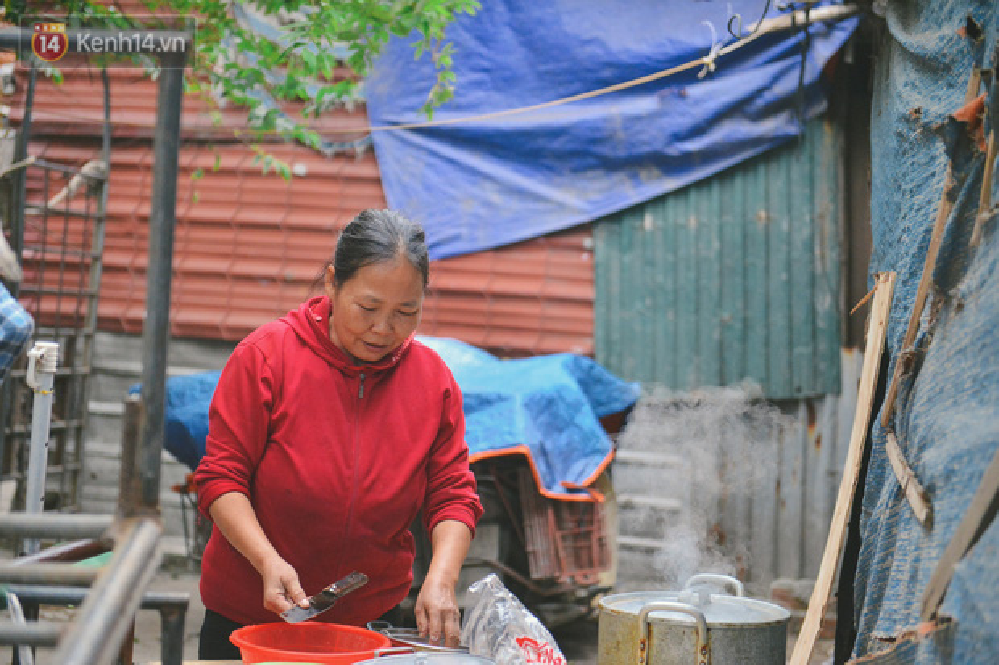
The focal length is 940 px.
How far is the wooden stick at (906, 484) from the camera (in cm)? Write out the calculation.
Edges: (886, 434), (931, 526)
Actual span: about 24.8 cm
Span in pixels = sqrt((931 - 886)^2 + (526 - 434)^2) = 102 px
Distance = focal length * actual span / span in pixels = 940 * 24.8 / 102 = 228.5 cm
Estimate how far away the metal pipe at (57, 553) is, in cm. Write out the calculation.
Edges: (15, 561), (108, 545)
Actual span: about 20.8 cm
Span in pixels = sqrt((108 - 15)^2 + (561 - 545)^2) = 94 px
Distance = focal length * actual span / span in pixels = 940 * 20.8 / 94 = 208.0 cm
